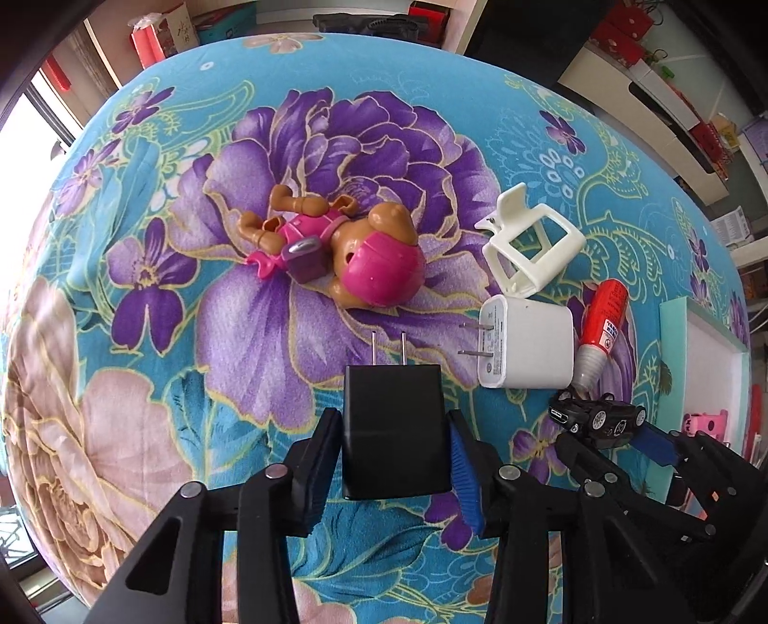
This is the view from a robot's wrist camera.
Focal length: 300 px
What would you say the width of the black plug-in charger at column 396, row 451 is (mm)? Digits only. 38
From where this photo was taken, how far away is the black plug-in charger at column 396, row 451 (mm)? Digits only. 101
How far off is the cloth at column 158, row 367 from whoever took this picture (mm)? Digits only. 113
